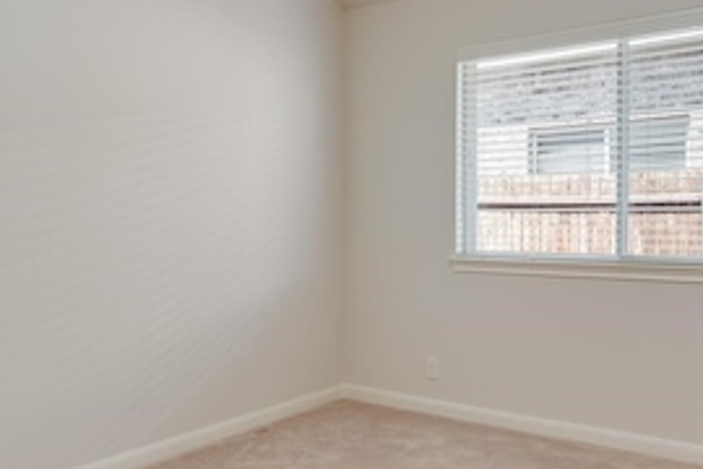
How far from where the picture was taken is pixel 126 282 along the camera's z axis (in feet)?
10.00

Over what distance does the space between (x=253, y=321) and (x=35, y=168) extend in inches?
49.8

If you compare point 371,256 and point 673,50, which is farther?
point 371,256

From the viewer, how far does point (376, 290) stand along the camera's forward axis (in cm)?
398

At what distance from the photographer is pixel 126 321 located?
3.06 m

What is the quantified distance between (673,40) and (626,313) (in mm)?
1235

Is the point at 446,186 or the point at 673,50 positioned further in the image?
the point at 446,186

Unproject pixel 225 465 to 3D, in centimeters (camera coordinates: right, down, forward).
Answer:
(-50, 98, 308)

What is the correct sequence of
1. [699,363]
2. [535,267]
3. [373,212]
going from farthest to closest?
[373,212]
[535,267]
[699,363]

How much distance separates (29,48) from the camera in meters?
2.75

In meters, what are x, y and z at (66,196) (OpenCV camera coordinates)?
(-1.05, -0.15, 2.85)

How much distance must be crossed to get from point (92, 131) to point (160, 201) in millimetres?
400

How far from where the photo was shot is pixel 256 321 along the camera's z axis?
3.60 m

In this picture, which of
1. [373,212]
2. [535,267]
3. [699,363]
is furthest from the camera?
[373,212]

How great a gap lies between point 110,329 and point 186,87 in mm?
1100

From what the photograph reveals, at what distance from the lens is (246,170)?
3.52 metres

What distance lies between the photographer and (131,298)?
3067mm

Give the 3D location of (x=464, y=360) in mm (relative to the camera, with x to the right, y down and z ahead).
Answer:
(616, 660, 3596)

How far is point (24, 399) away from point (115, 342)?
389mm

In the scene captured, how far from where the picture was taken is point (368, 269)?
13.2 ft

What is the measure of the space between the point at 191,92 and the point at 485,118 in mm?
1450

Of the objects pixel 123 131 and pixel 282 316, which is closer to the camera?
pixel 123 131

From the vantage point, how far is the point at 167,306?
3197 mm
